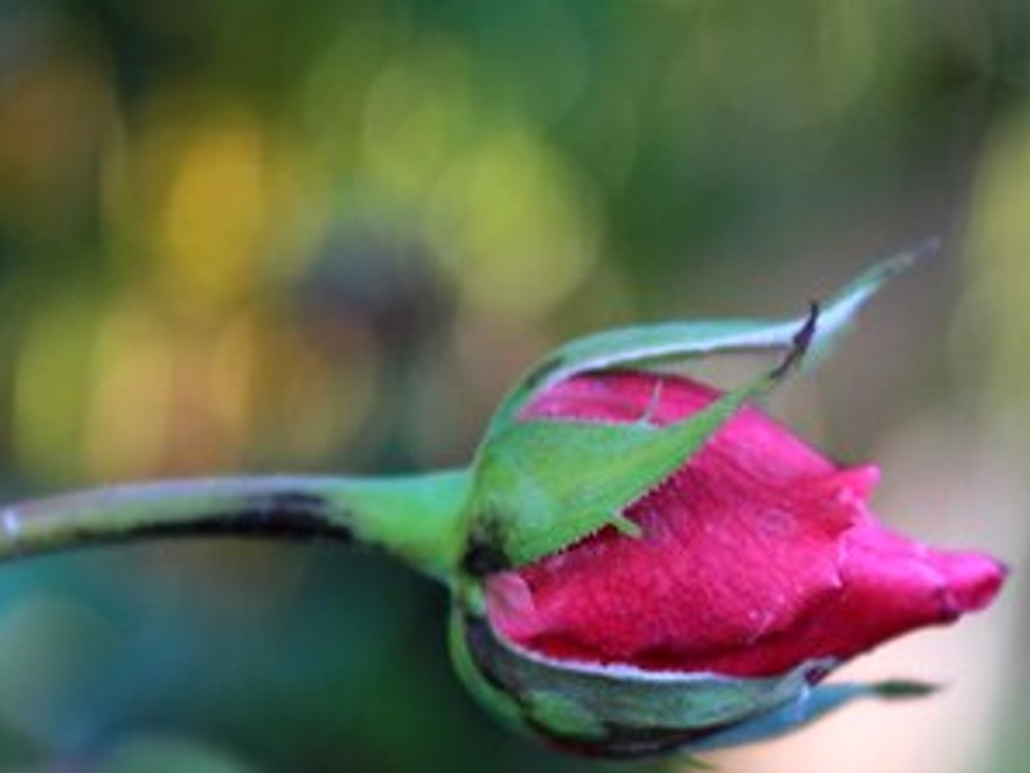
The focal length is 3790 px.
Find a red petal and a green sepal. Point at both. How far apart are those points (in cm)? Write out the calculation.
Red petal: at (730, 556), depth: about 26.7 cm
Green sepal: at (702, 337), depth: about 28.2 cm
Difference across the image: about 1.6 cm
Depth difference = 28.2 - 26.7 = 1.5 cm
Straight-line distance = sqrt(difference across the image^2 + depth difference^2) = sqrt(1.6^2 + 1.5^2) = 2.2 cm
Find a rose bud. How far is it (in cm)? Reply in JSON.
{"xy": [681, 552], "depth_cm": 26.9}
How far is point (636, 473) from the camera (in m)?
0.268
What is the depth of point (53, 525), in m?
0.266
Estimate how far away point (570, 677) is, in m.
0.275
